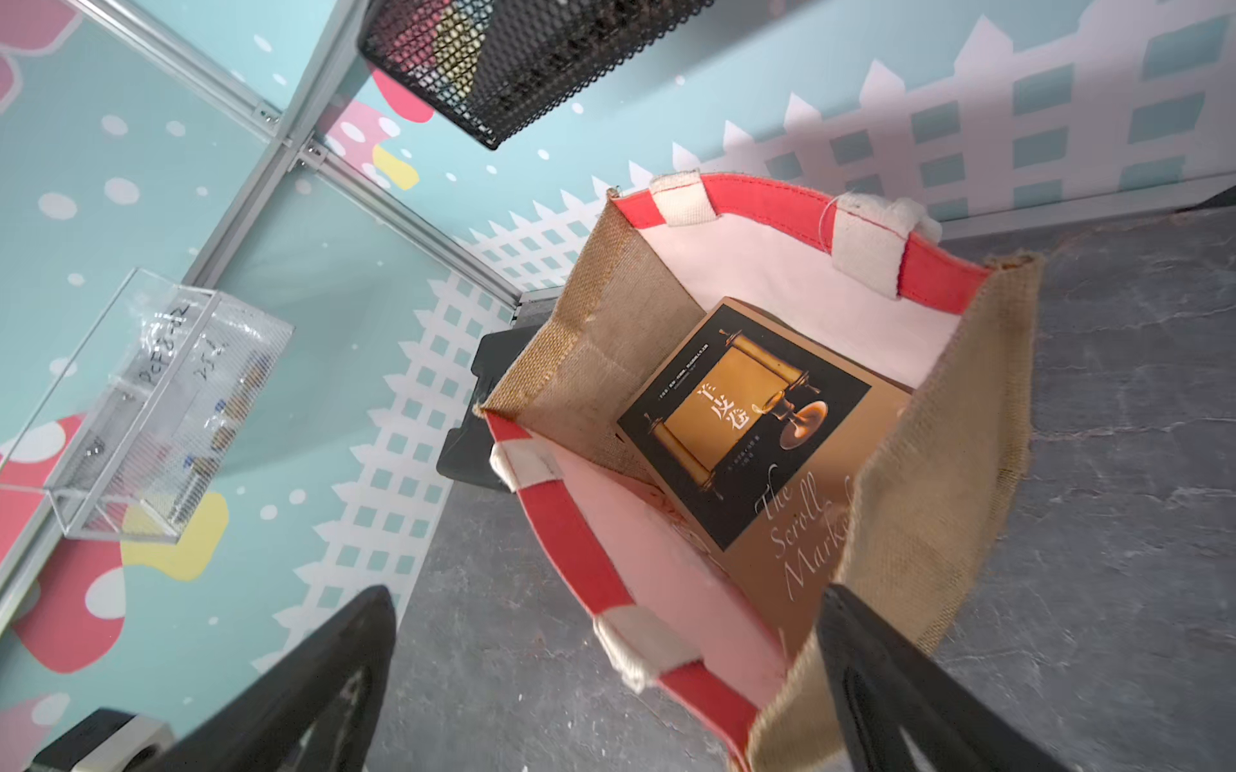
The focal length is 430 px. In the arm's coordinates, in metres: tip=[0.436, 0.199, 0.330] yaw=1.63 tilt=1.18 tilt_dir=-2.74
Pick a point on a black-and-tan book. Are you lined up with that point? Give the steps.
Black-and-tan book: at (755, 428)
Going straight down, the gripper lands at: (897, 670)
Offset right in the picture: about -0.024 m
Offset up in the picture: about 0.131 m
Picture right, in the arm's axes = (cos(yaw), sin(yaw)) = (cos(1.63), sin(1.63)) = (-0.059, 0.998)
Picture up, in the arm's axes = (-sin(yaw), cos(yaw)) = (-0.998, -0.059)
Move = offset right * picture right + offset up * picture up = -0.024 * (-0.059, 0.998) + 0.131 * (-0.998, -0.059) = (-0.129, -0.032) m
New position = tip + move = (0.436, 0.199) + (-0.129, -0.032) = (0.307, 0.167) m
Distance to move = sqrt((-0.129)^2 + (-0.032)^2) = 0.133 m
Lined up (within 0.02 m)? 0.133 >= 0.02, so no
